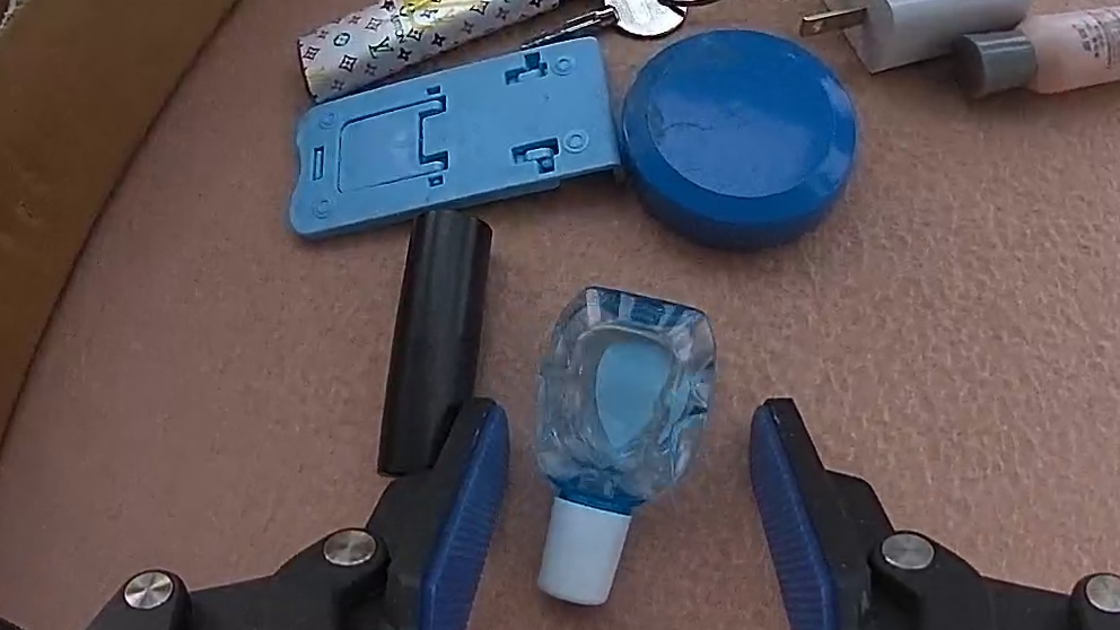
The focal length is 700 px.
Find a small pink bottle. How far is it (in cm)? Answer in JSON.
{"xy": [1074, 45], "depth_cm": 14.1}
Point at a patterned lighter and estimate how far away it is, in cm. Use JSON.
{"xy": [440, 16], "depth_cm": 16.2}
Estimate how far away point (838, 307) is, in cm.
13.6
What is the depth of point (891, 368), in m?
0.13
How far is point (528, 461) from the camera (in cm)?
12.7
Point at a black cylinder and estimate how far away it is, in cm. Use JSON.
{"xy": [436, 340], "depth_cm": 12.3}
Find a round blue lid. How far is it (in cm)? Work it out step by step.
Location: (740, 136)
Endpoints: (620, 139), (858, 139)
Apparent span = 858 - 620 = 238 px
Actual span: about 4.9 cm
Distance = focal length * actual span / apparent span = 700 * 4.9 / 238 = 14.4 cm
